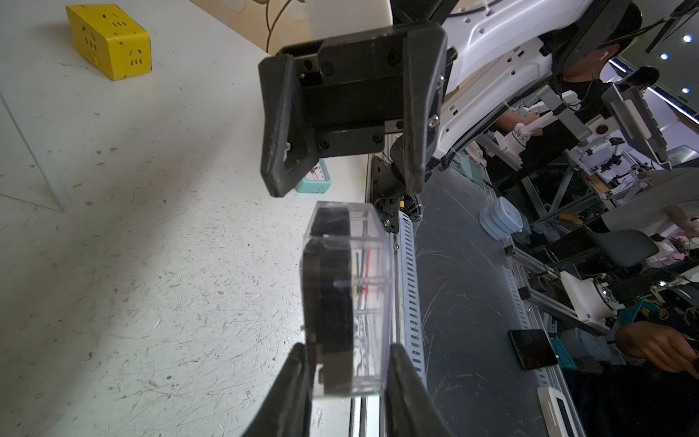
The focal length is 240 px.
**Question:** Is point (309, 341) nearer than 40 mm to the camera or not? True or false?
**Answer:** False

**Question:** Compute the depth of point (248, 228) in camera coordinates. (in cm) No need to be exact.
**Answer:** Maybe 34 cm.

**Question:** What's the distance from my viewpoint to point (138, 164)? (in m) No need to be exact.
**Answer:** About 0.31 m.

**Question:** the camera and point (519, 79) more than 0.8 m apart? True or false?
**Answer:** False

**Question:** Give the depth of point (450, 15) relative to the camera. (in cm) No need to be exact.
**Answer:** Point (450, 15) sits about 26 cm away.

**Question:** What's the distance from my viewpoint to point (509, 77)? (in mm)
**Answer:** Roughly 350 mm.

